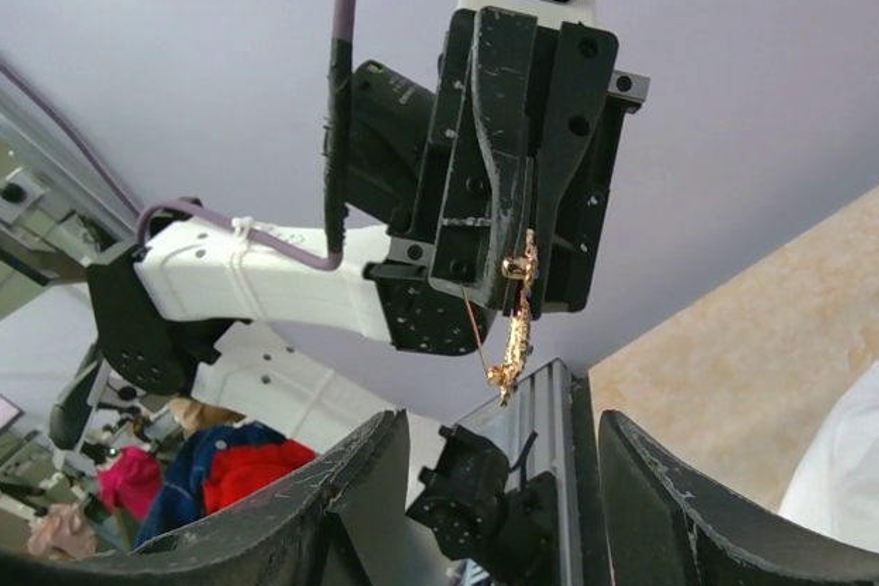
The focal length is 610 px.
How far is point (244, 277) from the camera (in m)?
0.387
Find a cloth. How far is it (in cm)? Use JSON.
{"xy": [131, 480], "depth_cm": 255.7}
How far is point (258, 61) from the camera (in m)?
0.642
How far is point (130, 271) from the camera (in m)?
0.397
